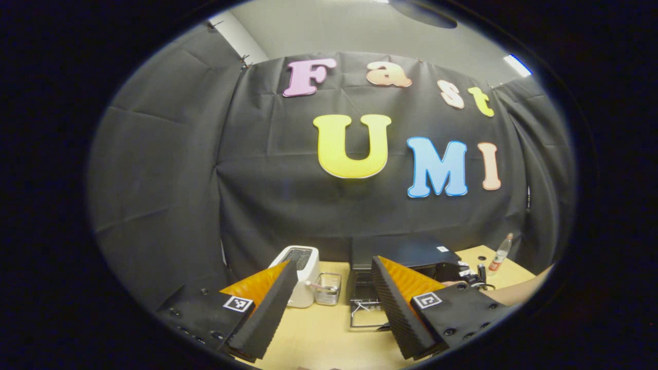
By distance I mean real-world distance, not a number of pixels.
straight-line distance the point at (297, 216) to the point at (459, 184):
84 centimetres
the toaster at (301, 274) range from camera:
38 centimetres
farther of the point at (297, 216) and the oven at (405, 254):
the point at (297, 216)
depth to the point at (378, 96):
70 centimetres
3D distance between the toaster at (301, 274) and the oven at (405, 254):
31 centimetres
